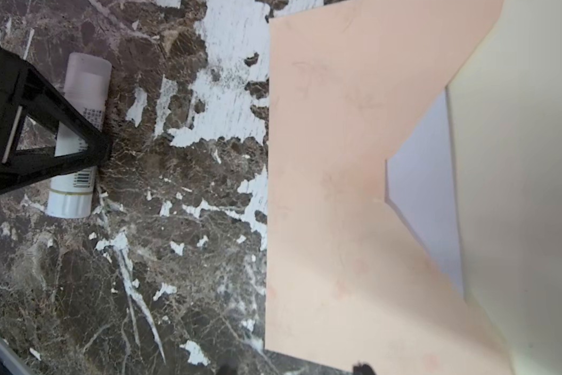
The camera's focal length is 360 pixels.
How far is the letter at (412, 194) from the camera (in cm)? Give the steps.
True size ~ 2.8 cm
Opposite edges: (386, 197), (455, 191)
Size in pixels = sqrt((455 - 386)**2 + (197 - 191)**2) = 69 px
Distance from the camera = focal length * true size / size in pixels = 360 * 2.8 / 69 = 14.6 cm
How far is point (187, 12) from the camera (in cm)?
22.2
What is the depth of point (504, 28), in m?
0.142
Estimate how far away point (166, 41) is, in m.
0.228
